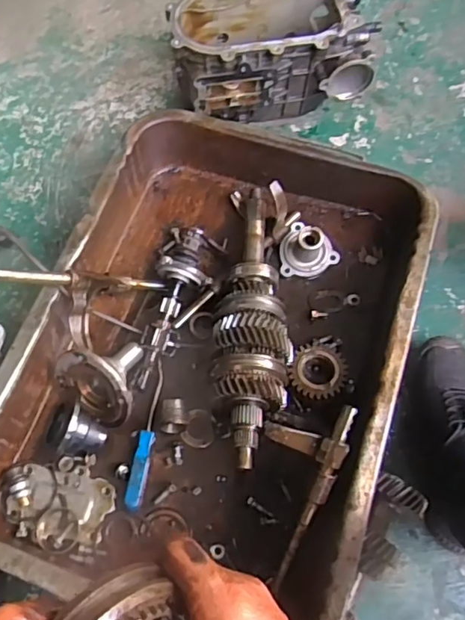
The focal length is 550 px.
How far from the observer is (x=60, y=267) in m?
0.69

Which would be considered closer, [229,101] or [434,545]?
[434,545]

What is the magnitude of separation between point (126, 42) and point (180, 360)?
2.035 ft

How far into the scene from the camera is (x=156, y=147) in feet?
2.59

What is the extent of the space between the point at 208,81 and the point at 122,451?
20.90 inches

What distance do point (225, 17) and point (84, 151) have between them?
29.5cm

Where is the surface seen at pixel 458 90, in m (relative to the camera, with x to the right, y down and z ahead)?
(0.366, -0.359, 0.941)

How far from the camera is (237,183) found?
0.81 m

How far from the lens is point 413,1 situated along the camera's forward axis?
1.02m

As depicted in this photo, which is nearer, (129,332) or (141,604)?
(141,604)

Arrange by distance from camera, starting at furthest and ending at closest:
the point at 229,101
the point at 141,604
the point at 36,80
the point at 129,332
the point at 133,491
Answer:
the point at 36,80, the point at 229,101, the point at 129,332, the point at 133,491, the point at 141,604

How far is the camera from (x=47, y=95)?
3.024 ft

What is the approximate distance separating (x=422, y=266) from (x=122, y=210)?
0.41 meters

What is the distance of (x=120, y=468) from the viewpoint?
666 mm

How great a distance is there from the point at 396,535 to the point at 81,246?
0.52 meters

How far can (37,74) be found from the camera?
93.7 centimetres

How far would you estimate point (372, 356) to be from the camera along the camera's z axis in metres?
0.73

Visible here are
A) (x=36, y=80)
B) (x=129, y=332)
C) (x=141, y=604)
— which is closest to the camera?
(x=141, y=604)

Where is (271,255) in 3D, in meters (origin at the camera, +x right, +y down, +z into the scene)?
(0.054, -0.077, 0.793)

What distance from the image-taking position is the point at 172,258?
0.72 m

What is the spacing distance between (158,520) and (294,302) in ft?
1.14

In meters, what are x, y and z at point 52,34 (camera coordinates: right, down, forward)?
(-0.326, -0.498, 0.974)

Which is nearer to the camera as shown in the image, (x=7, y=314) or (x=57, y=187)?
(x=7, y=314)
